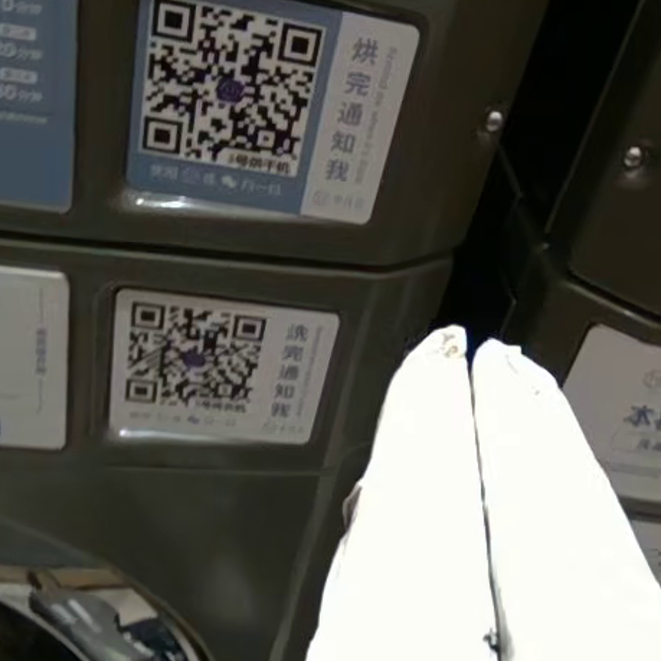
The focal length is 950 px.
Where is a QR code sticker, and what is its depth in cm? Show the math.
Pixel: (231, 56)
Edge pixels: (145, 70), (311, 103)
Size in pixels = sqrt((311 - 145)^2 + (103 - 70)^2) = 169 px
Real size: about 6.1 cm
Distance = focal length * real size / size in pixels = 950 * 6.1 / 169 = 34.3 cm
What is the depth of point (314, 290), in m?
0.423
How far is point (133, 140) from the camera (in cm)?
36.2
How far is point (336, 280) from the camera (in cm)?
42.1
